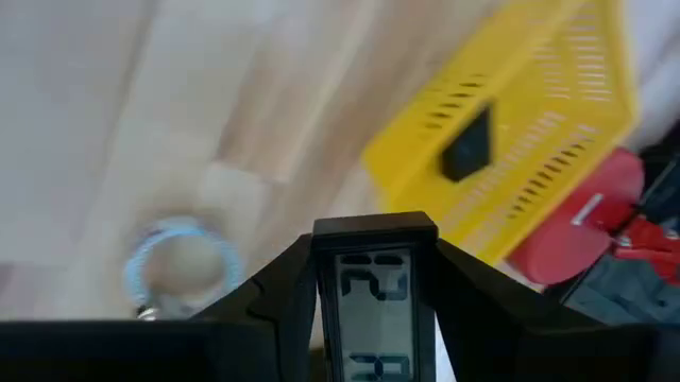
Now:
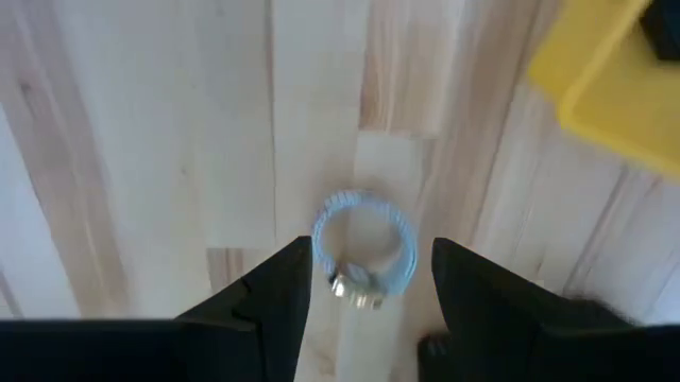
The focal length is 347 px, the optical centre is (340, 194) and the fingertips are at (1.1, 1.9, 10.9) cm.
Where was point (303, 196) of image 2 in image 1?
[128, 215]
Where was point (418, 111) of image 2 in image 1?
[273, 158]
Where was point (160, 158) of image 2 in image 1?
out of view
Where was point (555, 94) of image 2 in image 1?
[379, 184]
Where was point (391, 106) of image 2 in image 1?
[250, 146]
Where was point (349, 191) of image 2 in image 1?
[182, 219]
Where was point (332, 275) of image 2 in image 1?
[144, 303]
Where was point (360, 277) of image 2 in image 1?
[173, 308]
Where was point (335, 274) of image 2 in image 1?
[148, 302]
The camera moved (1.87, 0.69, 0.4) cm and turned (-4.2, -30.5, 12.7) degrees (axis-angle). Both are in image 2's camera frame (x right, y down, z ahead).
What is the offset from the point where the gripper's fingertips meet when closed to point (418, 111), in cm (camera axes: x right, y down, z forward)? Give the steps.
Match in image 1: (273, 158)
Lens distortion: small
With the camera's turn undone = (273, 158) rotated by (4.2, 30.5, -12.7) degrees = (452, 125)
Disparity in x = 452 - 418 = 34 px
Pixels from centre = 452 - 340 = 112 px
Depth = (focal length * move right - pixels from centre * move ahead) / disparity = (347 * 1.87 - 112 * 0.4) / 34 = (648.89 - 44.8) / 34 = 604.09 / 34 = 17.8 cm
Right of the camera = (x - centre x) * depth / focal length = (418 - 340) * 17.8 / 347 = 4.0 cm
Down from the camera = (y - centre y) * depth / focal length = (111 - 194) * 17.8 / 347 = -4.3 cm
Offset = (right, down, depth) - fingertips = (4.0, -4.3, 17.8) - (1.1, 1.9, 10.9) = (2.9, -6.2, 6.9) cm
Would closing now pinch that exact spot? no
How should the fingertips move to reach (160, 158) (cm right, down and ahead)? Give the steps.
Match in image 1: out of view, so can't triangulate
Depth: about 18.4 cm
Right of the camera = (x - centre x) * depth / focal length = (160 - 340) * 18.4 / 347 = -9.5 cm
Down from the camera = (y - centre y) * depth / focal length = (158 - 194) * 18.4 / 347 = -1.9 cm
Offset = (right, down, depth) - fingertips = (-9.5, -1.9, 18.4) - (1.1, 1.9, 10.9) = (-10.6, -3.8, 7.5) cm
Would closing now pinch that exact spot? no
